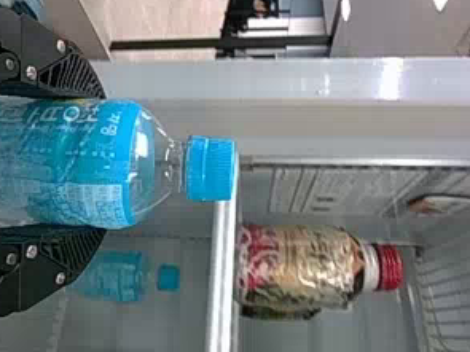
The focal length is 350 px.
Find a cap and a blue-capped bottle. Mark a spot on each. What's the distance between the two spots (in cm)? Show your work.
Cap: at (211, 153), depth ≈ 16.6 cm
Blue-capped bottle: at (67, 161), depth ≈ 13.8 cm
Difference in the image plane ≈ 5.7 cm
Depth difference = 16.6 - 13.8 = 2.8 cm
Distance = sqrt(difference in the image plane^2 + depth difference^2) = sqrt(5.7^2 + 2.8^2) = 6.4 cm
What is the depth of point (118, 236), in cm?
60.8
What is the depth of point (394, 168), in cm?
30.8
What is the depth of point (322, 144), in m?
0.285
